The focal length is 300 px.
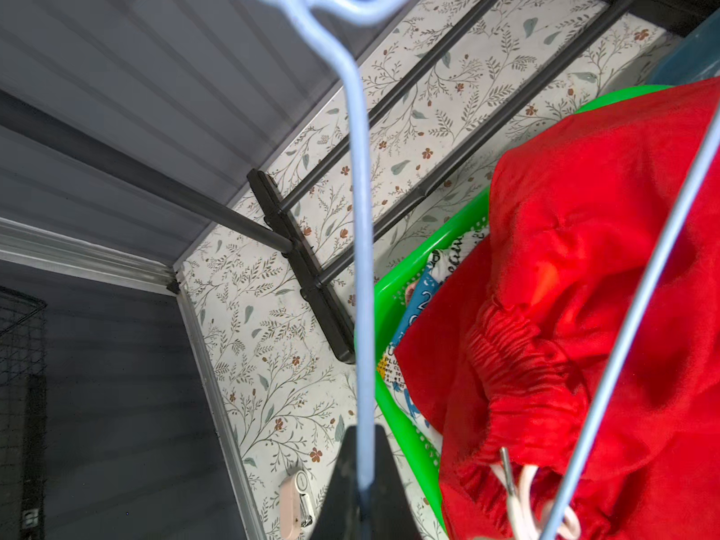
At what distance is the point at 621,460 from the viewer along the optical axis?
12.4cm

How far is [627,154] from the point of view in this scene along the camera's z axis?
16.0 centimetres

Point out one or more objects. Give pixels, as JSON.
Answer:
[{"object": "wire hanger", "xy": [360, 210]}]

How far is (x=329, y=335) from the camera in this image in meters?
0.412

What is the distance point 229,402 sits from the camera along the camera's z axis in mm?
508

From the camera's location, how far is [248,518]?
47.4 centimetres

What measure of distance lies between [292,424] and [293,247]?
0.247 metres

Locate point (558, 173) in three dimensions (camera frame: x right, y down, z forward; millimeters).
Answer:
(115, -53, 174)

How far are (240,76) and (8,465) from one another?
53.1 centimetres

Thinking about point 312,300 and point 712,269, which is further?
point 312,300

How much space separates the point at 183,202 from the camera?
33.0 cm

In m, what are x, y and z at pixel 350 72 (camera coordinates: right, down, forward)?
(-0.002, -0.037, 0.061)

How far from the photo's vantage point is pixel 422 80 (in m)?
0.490

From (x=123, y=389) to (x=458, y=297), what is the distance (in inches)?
21.25

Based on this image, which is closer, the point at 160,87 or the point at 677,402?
the point at 677,402

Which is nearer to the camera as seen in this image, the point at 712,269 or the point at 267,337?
the point at 712,269

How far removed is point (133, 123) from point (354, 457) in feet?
1.954

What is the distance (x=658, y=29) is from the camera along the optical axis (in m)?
0.357
